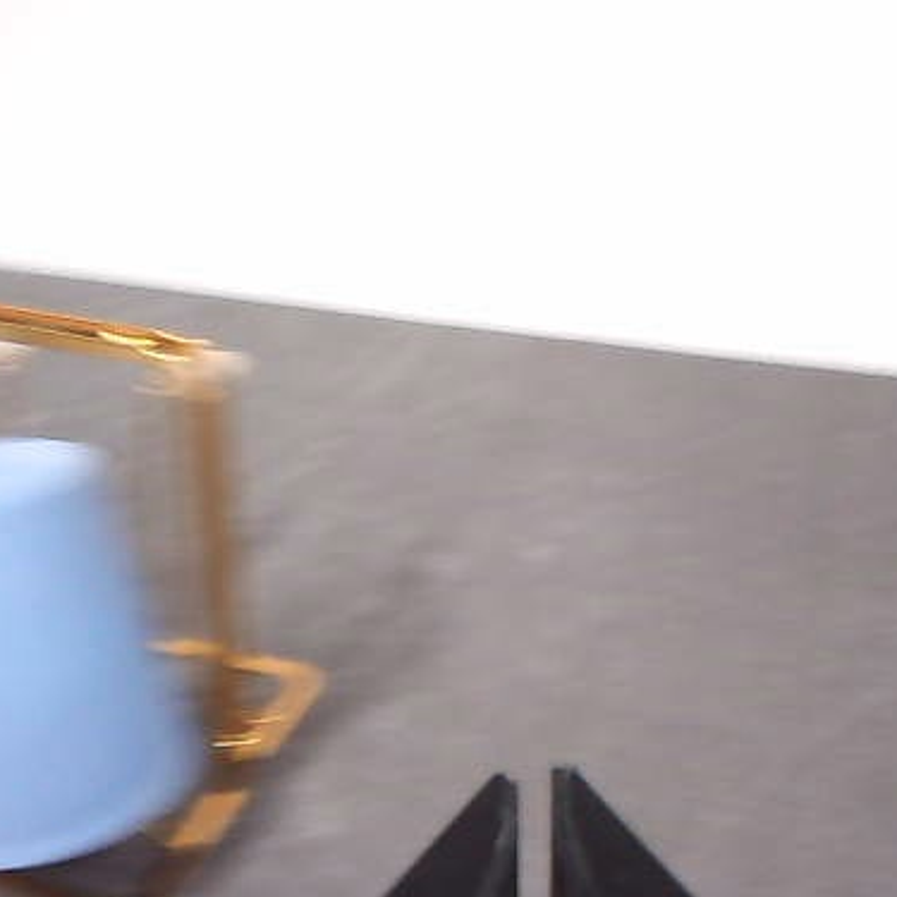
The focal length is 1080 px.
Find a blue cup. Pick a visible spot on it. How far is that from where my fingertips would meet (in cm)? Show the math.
Where the fingertips would meet: pixel (537, 807), depth: about 12.3 cm
Blue cup: pixel (39, 718), depth: about 30.1 cm
Ahead = object depth - fingertip depth = 30.1 - 12.3 = 17.8 cm
Right of the fingertips: about -13.7 cm
Down from the fingertips: about 1.8 cm
Distance = sqrt(ahead^2 + right^2 + down^2) = sqrt(17.8^2 + (-13.7)^2 + 1.8^2) = 22.5 cm
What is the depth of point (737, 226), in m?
0.716
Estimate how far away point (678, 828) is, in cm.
38.7
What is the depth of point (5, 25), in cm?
76.4
